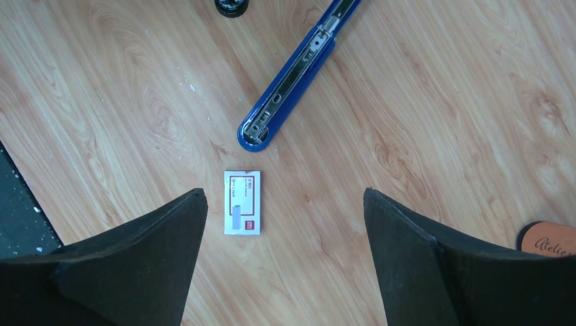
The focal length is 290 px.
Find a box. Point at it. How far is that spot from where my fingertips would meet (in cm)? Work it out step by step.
Where the fingertips would meet: pixel (273, 196), depth ≈ 14.9 cm
Box: pixel (240, 180), depth ≈ 31.2 cm
Forward = object depth − fingertip depth = 31.2 − 14.9 = 16.3 cm
Right of the fingertips ≈ -4.1 cm
Down from the fingertips ≈ 0.2 cm
Distance = √(forward² + right² + down²) = √(16.3² + (-4.1)² + 0.2²) = 16.8 cm
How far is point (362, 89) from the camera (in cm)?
32.6
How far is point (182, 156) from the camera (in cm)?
32.3
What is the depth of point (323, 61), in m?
0.311
